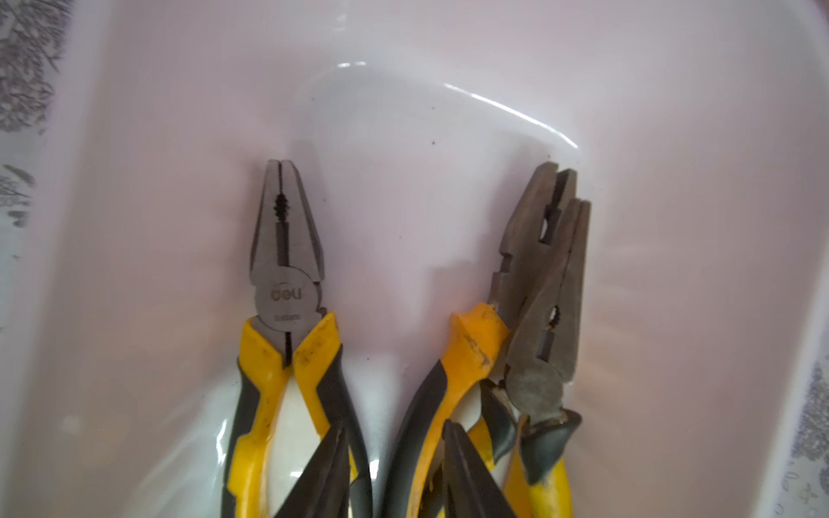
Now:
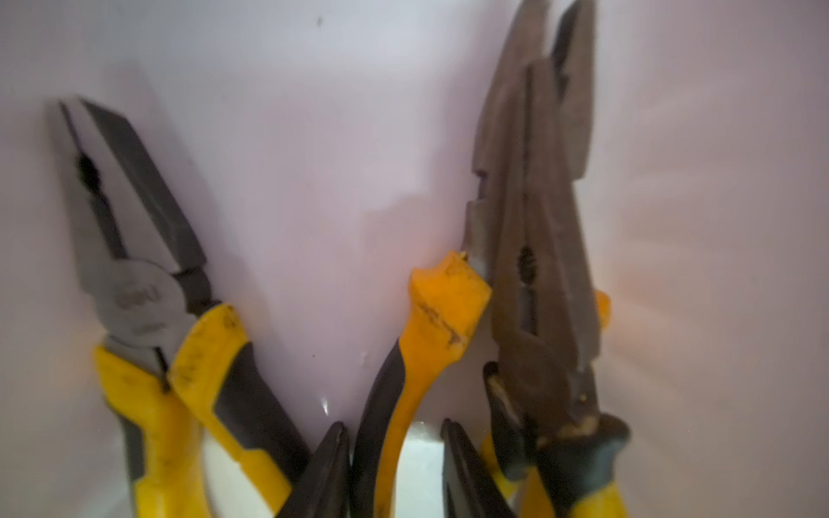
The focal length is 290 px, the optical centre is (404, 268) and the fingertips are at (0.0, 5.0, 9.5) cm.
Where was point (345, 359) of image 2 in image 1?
[391, 367]
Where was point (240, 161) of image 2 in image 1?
[359, 213]
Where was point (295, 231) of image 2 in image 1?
[382, 268]
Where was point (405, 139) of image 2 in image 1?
[464, 224]
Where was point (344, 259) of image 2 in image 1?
[408, 295]
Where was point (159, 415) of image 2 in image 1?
[274, 384]
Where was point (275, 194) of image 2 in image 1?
[375, 240]
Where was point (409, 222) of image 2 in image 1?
[456, 277]
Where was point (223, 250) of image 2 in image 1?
[331, 271]
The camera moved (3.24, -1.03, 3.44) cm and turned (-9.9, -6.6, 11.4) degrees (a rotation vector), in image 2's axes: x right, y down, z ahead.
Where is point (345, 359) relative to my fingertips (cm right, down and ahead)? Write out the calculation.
In image 1: (391, 367)
Lens distortion: small
Without the rotation = (391, 367) rotated by (9.9, 6.6, -11.4) degrees = (438, 312)
Disparity in x = 438 - 345 = 93 px
Pixels from centre = 438 - 404 = 34 px
Depth = (focal length · move right - pixels from centre · move ahead) / disparity = (290 · 3.24 - 34 · 3.44) / 93 = (939.6 - 116.96) / 93 = 822.64 / 93 = 8.8 cm
Right of the camera ≈ -1.8 cm
Down from the camera ≈ 2.6 cm
From the fingertips = (right, down, depth) - fingertips = (-1.8, 2.6, 8.8) - (0.0, 5.0, 9.5) = (-1.8, -2.4, -0.7) cm
Between the fingers? no
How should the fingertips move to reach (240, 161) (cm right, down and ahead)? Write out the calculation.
In image 1: (359, 213)
Lens distortion: small
Without the rotation = (359, 213) rotated by (9.9, 6.6, -11.4) degrees = (376, 167)
Disparity in x = 376 - 240 = 136 px
Pixels from centre = 376 - 404 = -28 px
Depth = (focal length · move right - pixels from centre · move ahead) / disparity = (290 · 3.24 - (-28) · 3.44) / 136 = (939.6 - (-96.32)) / 136 = 1035.92 / 136 = 7.6 cm
Right of the camera ≈ -4.3 cm
Down from the camera ≈ -2.6 cm
From the fingertips = (right, down, depth) - fingertips = (-4.3, -2.6, 7.6) - (0.0, 5.0, 9.5) = (-4.3, -7.6, -1.9) cm
Between the fingers? no
